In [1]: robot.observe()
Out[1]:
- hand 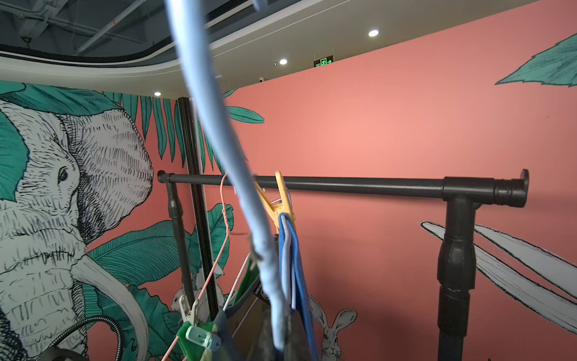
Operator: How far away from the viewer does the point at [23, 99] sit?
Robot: Approximately 20.3 inches.
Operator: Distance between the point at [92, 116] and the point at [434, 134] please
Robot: Best guess: 34.6 inches.
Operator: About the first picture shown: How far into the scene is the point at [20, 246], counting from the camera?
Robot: Somewhere near 20.3 inches.
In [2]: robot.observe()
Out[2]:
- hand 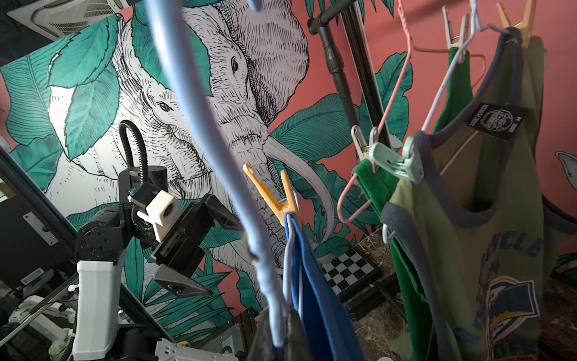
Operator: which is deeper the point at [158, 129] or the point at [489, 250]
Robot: Probably the point at [158, 129].
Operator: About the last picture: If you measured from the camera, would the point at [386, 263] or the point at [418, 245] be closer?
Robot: It looks like the point at [418, 245] is nearer.
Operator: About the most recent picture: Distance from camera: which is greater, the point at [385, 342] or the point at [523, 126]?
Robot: I'd go with the point at [385, 342].
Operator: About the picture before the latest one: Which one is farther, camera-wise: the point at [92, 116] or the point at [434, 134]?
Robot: The point at [92, 116], I'd say.
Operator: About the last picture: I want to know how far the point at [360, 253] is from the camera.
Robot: Its depth is about 33.3 inches.
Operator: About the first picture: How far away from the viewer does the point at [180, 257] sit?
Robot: The camera is 23.3 inches from the point at [180, 257].
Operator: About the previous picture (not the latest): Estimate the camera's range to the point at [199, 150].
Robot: About 36.3 inches.
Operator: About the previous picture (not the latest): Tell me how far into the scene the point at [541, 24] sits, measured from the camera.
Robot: 17.4 inches.
